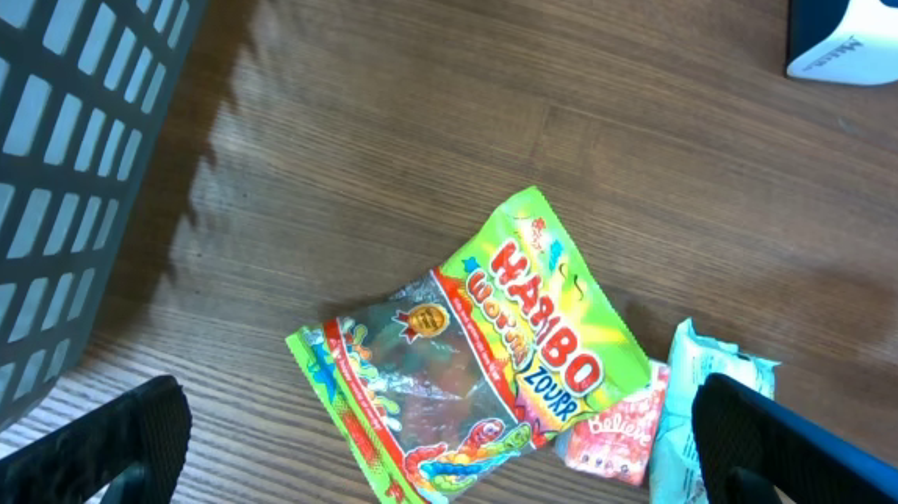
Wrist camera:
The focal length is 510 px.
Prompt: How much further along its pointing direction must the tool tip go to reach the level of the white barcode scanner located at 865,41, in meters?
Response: 0.259 m.

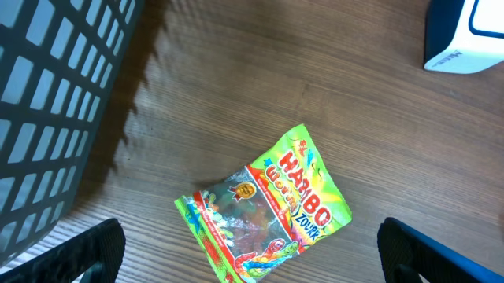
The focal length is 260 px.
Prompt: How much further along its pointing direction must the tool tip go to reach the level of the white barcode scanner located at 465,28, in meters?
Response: 0.256 m.

